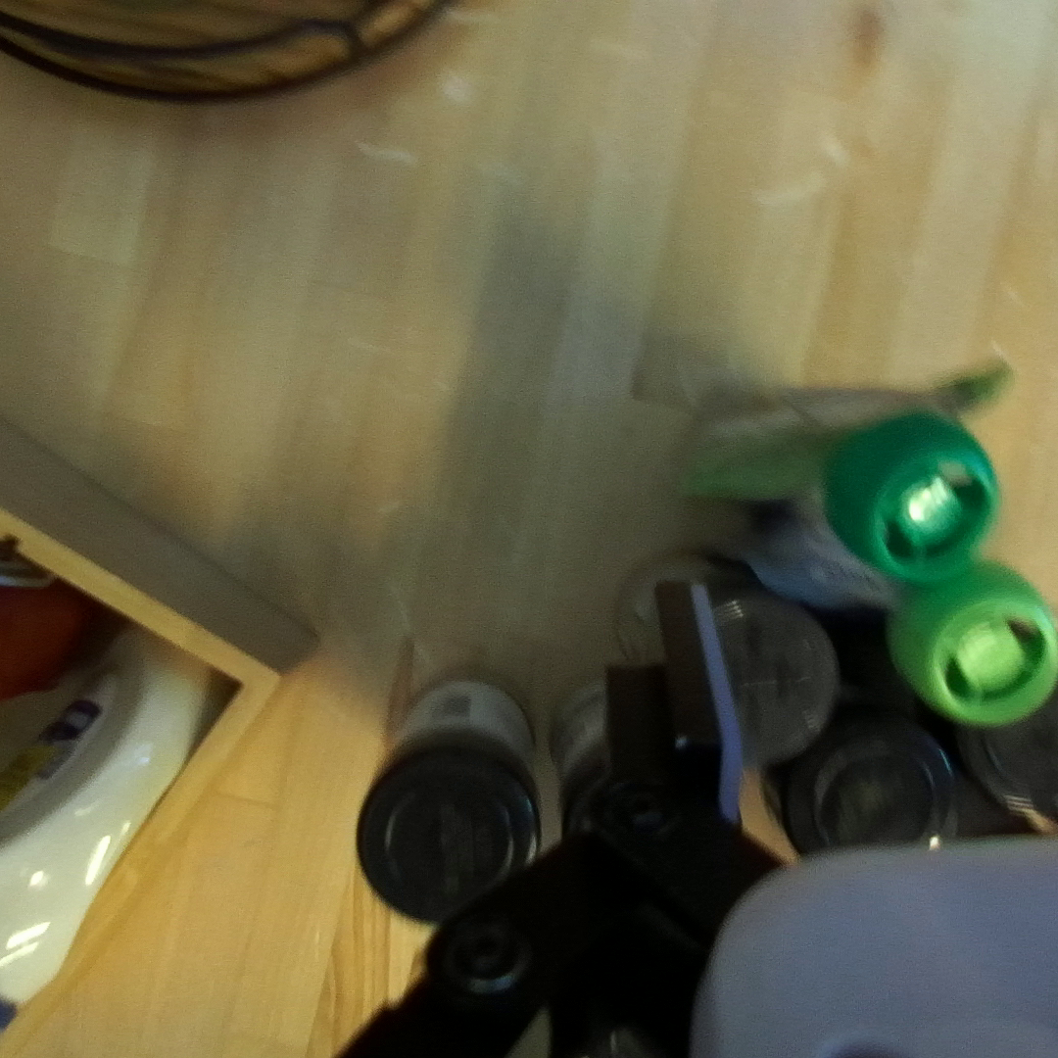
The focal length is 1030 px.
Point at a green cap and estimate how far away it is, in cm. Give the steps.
Location: (978, 651)
Edge pixels: (905, 678), (1052, 620)
Apparent span = √((1052 − 905)² + (678 − 620)²) = 158 px
Actual span ≈ 3.1 cm
Depth = focal length × actual span / apparent span = 1030 × 3.1 / 158 = 20.2 cm
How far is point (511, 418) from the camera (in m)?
0.346
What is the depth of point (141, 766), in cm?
27.4
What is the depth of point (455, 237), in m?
0.341
